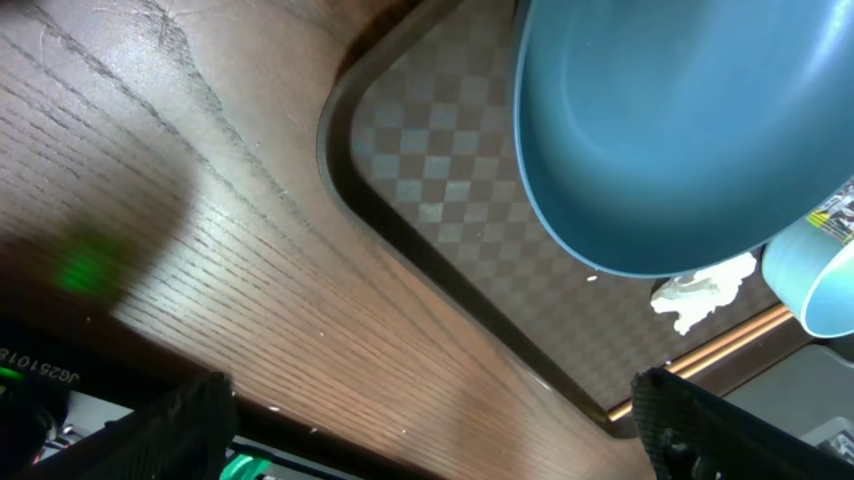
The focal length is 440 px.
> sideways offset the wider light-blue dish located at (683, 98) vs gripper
Right: 5.1 inches.
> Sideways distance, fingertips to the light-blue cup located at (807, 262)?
Right: 8.7 inches.
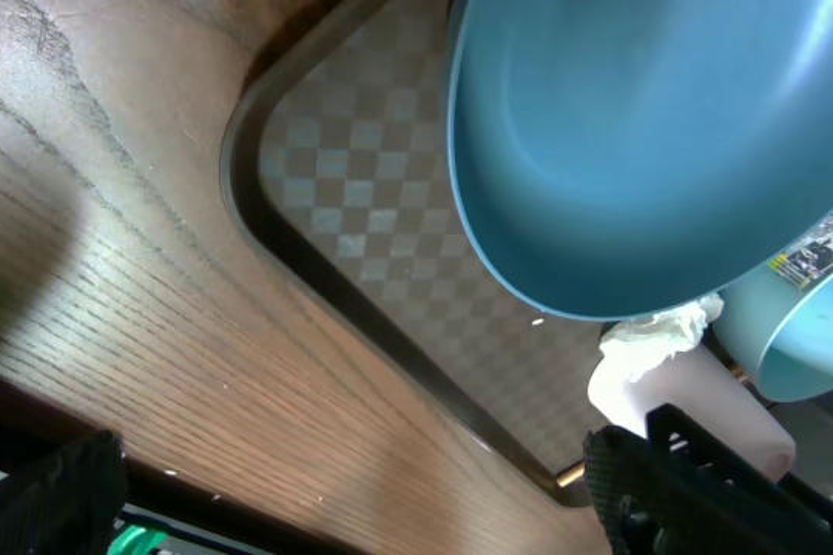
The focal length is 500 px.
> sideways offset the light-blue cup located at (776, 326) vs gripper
Right: 8.6 inches.
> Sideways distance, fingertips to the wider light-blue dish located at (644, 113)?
Right: 5.1 inches.
